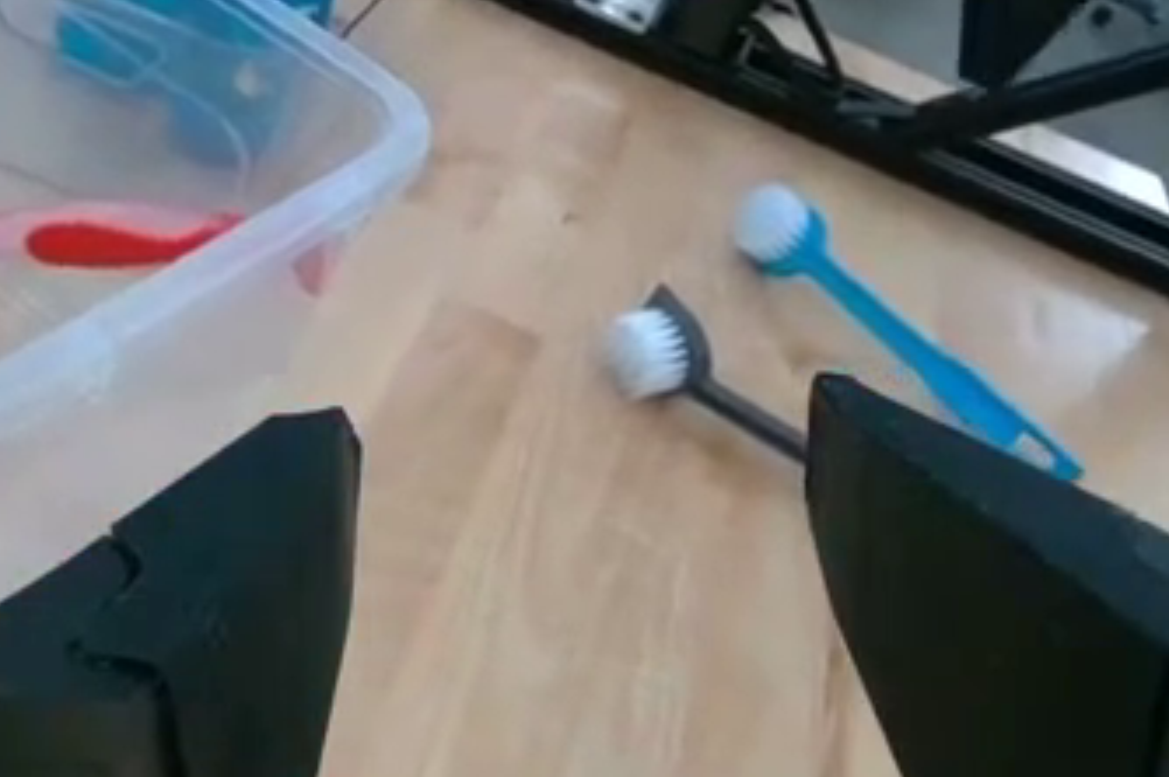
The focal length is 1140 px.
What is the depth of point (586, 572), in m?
0.40
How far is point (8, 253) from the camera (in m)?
0.43
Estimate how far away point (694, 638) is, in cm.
39.5
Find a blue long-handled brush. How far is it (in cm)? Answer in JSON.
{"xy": [778, 225], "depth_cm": 56.2}
